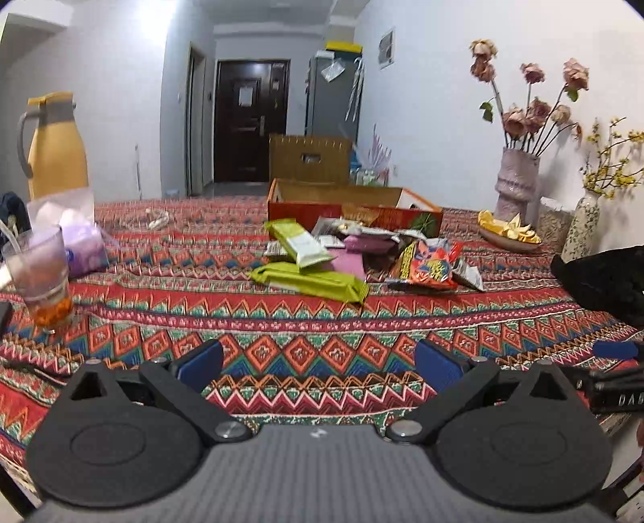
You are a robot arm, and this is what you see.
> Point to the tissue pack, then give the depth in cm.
<79, 237>, 33.3 centimeters
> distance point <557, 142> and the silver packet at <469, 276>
Looks like 66.4 centimeters.
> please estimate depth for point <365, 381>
Close to 24.0 centimeters.
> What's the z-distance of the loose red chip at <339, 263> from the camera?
I don't see any loose red chip in this image.
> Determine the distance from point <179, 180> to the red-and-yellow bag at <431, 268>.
roughly 333.2 centimeters
